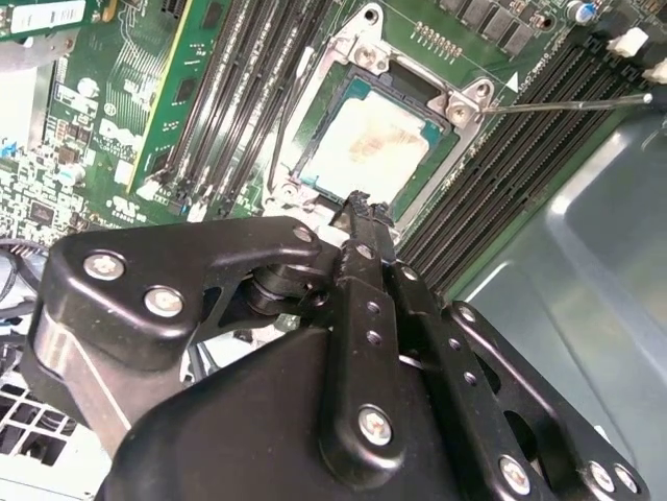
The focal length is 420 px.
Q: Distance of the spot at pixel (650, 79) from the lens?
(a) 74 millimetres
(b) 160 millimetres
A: b
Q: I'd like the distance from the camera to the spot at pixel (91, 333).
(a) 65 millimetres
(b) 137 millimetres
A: a
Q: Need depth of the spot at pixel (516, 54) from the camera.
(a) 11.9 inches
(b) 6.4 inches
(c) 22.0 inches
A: b
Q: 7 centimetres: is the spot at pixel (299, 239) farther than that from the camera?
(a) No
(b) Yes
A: b
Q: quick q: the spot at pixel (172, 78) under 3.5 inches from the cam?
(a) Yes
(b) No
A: b
